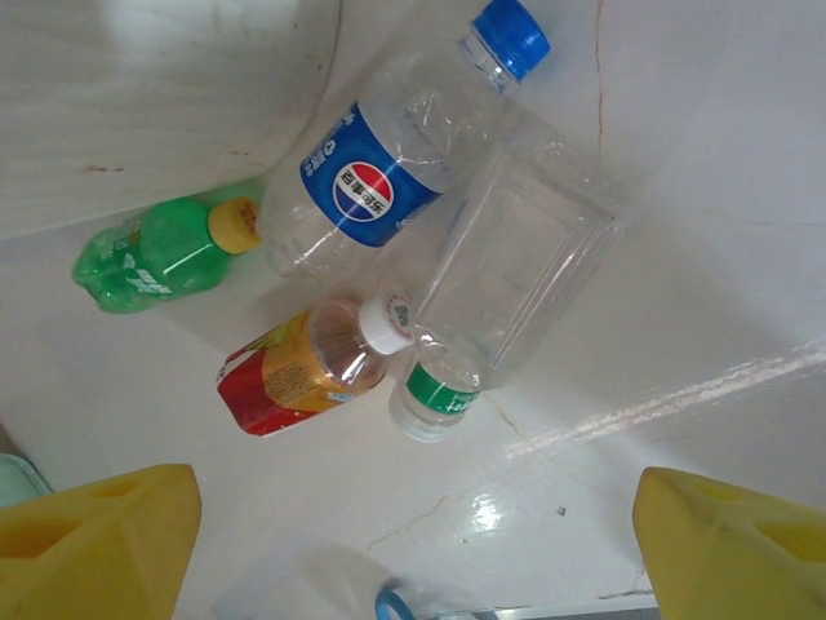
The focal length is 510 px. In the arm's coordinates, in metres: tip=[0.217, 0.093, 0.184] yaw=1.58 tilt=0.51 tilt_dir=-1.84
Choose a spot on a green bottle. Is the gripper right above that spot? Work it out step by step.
Green bottle: at (171, 252)
Spot straight below the gripper: (565, 309)
Gap right in the picture ≈ -0.229 m
Gap up in the picture ≈ -0.003 m
Picture right, in the arm's axes = (cos(yaw), sin(yaw)) = (cos(1.58), sin(1.58)) = (-0.009, 1.000)
Picture up, in the arm's axes = (-sin(yaw), cos(yaw)) = (-1.000, -0.009)
Move = gap right · picture right + gap up · picture up = -0.229 · (-0.009, 1.000) + (-0.003) · (-1.000, -0.009) = (0.005, -0.229) m
Target = tip + move = (0.217, 0.093) + (0.005, -0.229) = (0.222, -0.136) m
Distance to move = √(0.005² + (-0.229)²) = 0.229 m
Lined up (within 0.02 m)? 0.229 ≥ 0.02, so no
